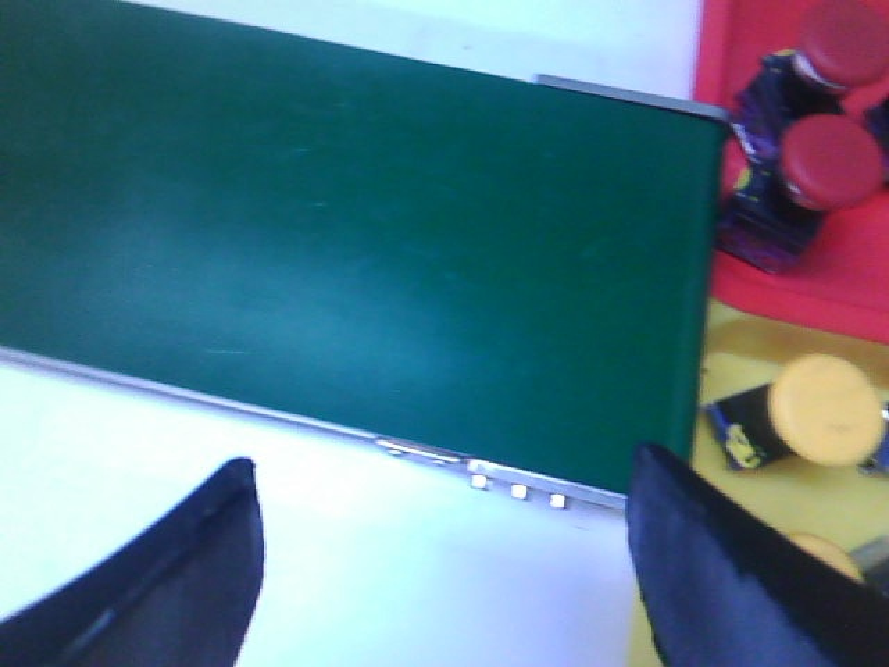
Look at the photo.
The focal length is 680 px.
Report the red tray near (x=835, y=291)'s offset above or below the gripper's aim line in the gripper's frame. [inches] Move 1.2in down.
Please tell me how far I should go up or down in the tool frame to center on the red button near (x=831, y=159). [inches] It's 1.4in up in the gripper's frame.
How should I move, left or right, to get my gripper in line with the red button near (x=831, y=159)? Right, as far as I can tell.
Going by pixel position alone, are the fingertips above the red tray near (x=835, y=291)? No.
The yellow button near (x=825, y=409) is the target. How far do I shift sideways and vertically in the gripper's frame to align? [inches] The gripper should go 5.0in right and 1.6in down.
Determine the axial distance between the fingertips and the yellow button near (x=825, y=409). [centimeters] The yellow button near (x=825, y=409) is 11.3cm ahead.
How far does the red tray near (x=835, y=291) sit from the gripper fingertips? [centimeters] roughly 27.6cm
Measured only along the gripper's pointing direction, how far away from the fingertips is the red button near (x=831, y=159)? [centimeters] 16.5cm.
